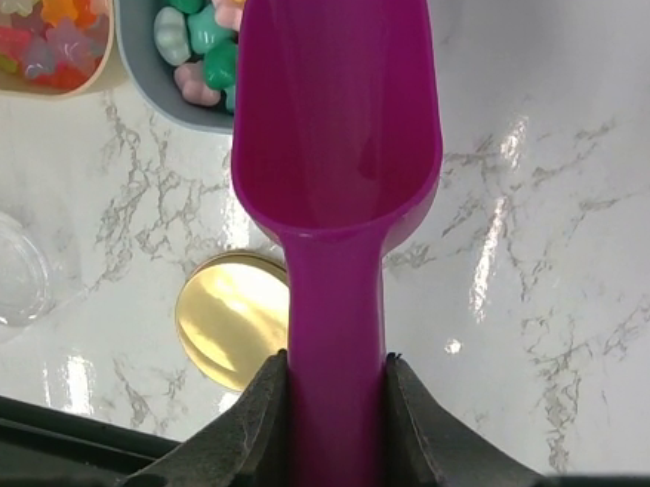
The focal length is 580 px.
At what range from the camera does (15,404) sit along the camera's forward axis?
40.8 cm

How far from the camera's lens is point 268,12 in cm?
15.4

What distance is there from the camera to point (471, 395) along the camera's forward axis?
317 millimetres

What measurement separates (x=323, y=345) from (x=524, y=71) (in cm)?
19.1

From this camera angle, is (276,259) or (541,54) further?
(276,259)

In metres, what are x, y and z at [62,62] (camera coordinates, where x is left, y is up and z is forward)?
(0.124, 0.085, 0.284)

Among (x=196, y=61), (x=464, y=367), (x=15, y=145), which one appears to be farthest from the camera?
(x=15, y=145)

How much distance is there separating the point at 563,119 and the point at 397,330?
0.135m

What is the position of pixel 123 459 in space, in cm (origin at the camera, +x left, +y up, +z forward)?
(14.2, -15.2, 40.1)

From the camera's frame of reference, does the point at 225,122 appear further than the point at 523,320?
No

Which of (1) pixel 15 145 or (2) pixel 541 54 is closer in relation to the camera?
(2) pixel 541 54

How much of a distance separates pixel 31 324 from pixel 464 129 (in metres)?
0.294

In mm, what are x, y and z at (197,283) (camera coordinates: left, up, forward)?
(70, -23, 323)

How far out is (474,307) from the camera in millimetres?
300

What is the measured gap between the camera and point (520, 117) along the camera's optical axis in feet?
0.872

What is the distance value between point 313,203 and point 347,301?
25 mm

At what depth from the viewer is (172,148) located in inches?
12.28

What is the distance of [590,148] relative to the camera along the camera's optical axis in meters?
0.263

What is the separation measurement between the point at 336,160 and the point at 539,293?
190 mm

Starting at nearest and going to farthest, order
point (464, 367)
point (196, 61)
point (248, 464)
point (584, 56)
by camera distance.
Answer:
point (248, 464)
point (584, 56)
point (196, 61)
point (464, 367)

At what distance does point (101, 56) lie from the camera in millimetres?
281

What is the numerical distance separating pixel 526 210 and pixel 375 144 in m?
0.164

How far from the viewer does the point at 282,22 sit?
15.2cm
